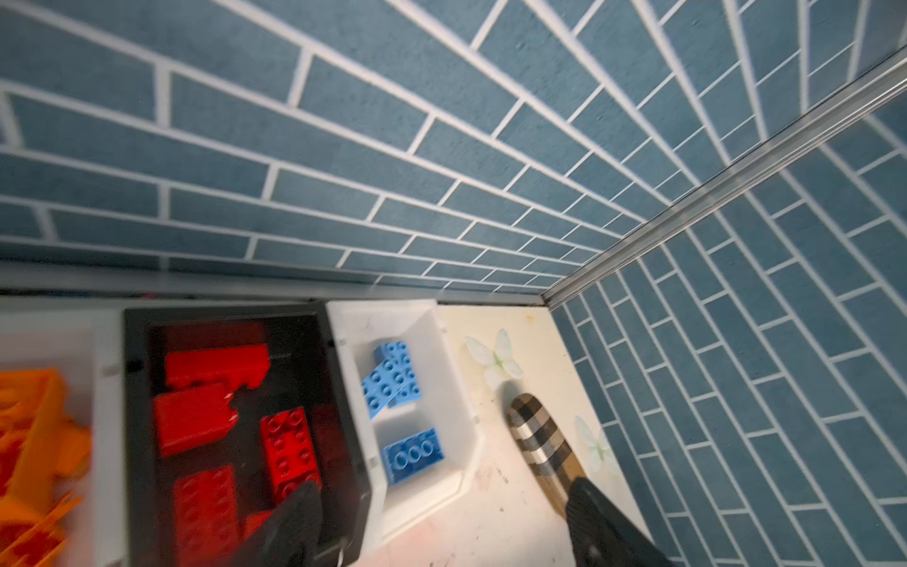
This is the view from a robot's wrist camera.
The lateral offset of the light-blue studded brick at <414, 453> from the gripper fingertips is three centimetres left.
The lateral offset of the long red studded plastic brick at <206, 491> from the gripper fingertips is sixteen centimetres left.
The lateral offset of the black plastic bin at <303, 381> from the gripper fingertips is twelve centimetres left.
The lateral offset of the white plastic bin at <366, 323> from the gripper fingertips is seven centimetres left.
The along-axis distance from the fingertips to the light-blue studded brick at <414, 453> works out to fifteen centimetres.
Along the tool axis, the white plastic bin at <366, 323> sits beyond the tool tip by twenty-one centimetres.
